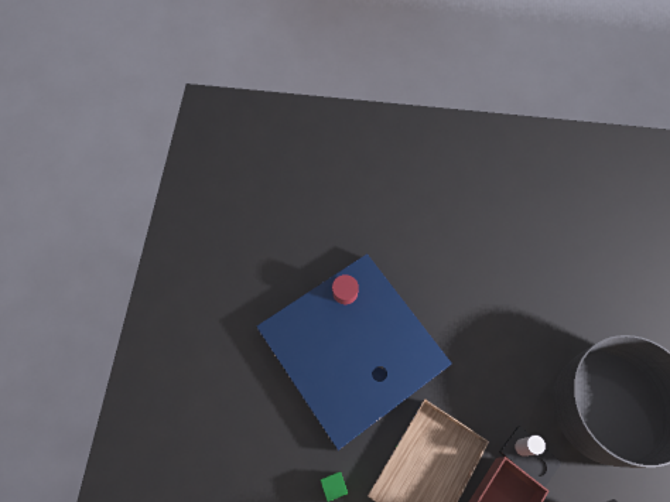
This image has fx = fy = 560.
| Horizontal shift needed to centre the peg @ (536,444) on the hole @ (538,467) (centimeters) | 3 cm |
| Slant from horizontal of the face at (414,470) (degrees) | 0 deg |
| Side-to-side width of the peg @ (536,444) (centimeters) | 2 cm |
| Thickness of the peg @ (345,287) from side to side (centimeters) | 4 cm |
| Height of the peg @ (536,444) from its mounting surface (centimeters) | 6 cm |
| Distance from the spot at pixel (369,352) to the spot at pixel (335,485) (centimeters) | 18 cm |
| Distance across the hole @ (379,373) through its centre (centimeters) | 2 cm |
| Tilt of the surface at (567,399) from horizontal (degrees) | 89 deg |
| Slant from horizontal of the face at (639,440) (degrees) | 0 deg |
